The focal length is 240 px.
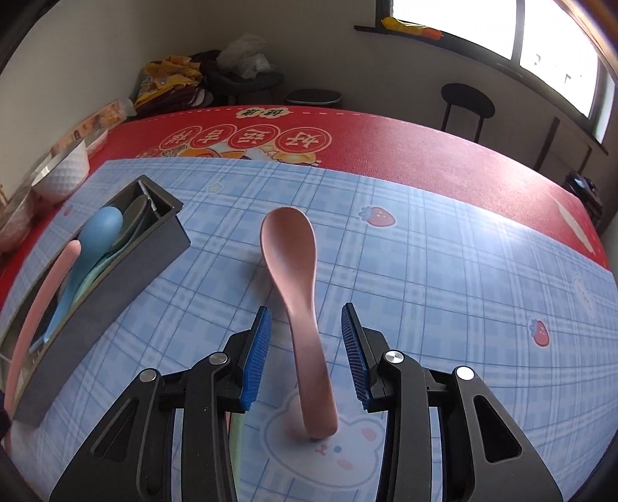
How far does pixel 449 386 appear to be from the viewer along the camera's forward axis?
62 millimetres

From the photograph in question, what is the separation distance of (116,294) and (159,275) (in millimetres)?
40

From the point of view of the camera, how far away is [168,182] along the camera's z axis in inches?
9.49

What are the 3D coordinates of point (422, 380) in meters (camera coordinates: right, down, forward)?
(0.038, 0.039, 0.062)

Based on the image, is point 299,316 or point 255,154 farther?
point 255,154

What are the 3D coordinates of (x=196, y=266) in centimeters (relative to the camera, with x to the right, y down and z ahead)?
(-8.1, 0.7, 16.8)

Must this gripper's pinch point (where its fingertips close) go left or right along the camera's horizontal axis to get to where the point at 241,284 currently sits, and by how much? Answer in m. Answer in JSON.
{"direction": "left", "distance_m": 0.044}

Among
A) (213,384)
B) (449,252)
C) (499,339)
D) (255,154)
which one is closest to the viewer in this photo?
(213,384)

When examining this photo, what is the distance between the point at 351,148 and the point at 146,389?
0.966ft

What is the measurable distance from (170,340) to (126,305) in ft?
0.176

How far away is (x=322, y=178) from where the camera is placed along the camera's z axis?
0.226 m

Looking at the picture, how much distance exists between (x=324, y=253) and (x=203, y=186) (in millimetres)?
151

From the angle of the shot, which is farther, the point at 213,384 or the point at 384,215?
the point at 384,215

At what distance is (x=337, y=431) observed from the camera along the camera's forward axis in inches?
3.97

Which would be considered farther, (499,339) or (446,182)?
(446,182)

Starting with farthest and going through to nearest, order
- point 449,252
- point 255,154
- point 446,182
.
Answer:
1. point 255,154
2. point 446,182
3. point 449,252

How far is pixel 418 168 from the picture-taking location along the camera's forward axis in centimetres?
24.0

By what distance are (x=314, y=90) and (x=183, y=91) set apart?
0.582 m

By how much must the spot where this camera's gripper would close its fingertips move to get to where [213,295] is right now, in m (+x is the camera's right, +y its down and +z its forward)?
(-0.063, -0.011, 0.024)

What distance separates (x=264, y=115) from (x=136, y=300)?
1.115 feet

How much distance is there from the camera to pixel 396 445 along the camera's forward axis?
0.136 feet

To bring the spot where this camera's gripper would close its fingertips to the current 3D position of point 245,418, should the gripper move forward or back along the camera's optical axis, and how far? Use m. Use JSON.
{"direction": "back", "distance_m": 0.023}

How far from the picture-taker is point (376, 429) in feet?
0.328

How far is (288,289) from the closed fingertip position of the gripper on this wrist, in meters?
0.023

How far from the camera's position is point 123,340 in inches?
5.11

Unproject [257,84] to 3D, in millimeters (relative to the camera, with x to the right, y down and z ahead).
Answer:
(-181, -671, 738)

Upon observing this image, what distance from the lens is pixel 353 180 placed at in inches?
8.78
